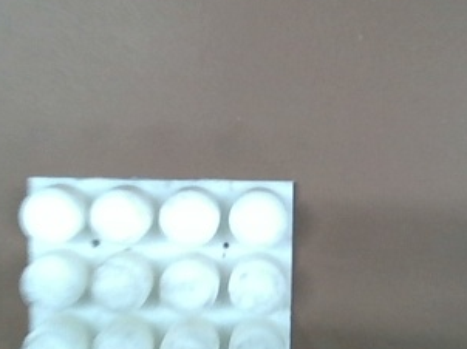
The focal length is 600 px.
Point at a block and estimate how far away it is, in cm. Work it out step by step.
Position in the image: (156, 284)
Edges: (29, 312), (289, 317)
Span in pixels = sqrt((289 - 29)**2 + (317 - 312)**2) = 260 px
True span ~ 12.7 cm
Distance from the camera = focal length * true span / span in pixels = 600 * 12.7 / 260 = 29.3 cm
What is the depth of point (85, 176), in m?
0.292
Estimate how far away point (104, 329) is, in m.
0.284
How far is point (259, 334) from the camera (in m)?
0.279
